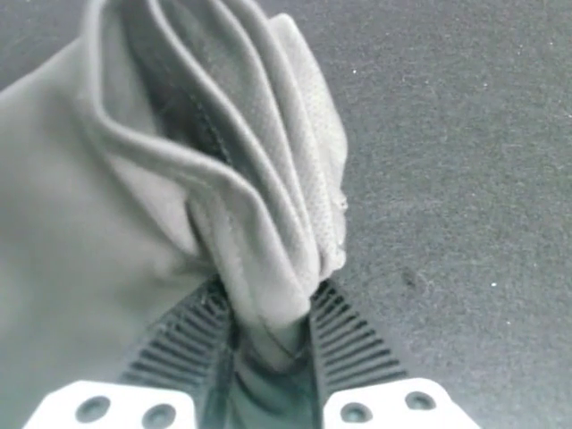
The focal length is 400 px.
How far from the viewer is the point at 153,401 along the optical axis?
0.241 ft

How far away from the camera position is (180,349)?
91mm

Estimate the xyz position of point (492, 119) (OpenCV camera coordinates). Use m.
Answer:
(0.085, -0.041, 0.175)

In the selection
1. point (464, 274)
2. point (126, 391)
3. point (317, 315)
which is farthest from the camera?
point (464, 274)

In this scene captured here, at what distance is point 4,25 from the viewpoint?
0.17 metres

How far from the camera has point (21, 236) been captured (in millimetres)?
133

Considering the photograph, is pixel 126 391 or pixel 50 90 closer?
pixel 126 391

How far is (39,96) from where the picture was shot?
131 mm

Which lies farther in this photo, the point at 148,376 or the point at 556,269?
the point at 556,269

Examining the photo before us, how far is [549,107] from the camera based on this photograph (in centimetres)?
17.9

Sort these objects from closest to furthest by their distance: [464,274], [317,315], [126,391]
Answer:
[126,391]
[317,315]
[464,274]

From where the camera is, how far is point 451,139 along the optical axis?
0.17 m

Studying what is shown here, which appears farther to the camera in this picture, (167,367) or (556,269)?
(556,269)

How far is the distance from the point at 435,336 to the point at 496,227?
5.1cm

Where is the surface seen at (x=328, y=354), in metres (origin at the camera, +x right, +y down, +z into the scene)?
(0.008, 0.031, 0.091)

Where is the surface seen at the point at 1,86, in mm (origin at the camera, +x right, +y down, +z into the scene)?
(-116, -51, 159)

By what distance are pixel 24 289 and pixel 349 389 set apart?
11.3 cm

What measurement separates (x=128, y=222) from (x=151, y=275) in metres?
0.02

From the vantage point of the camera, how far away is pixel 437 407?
0.241ft

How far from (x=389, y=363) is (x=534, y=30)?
182 millimetres

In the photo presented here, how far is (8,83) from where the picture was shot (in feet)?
0.52

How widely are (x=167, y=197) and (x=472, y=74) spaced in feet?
0.47

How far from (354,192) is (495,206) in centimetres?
5.8
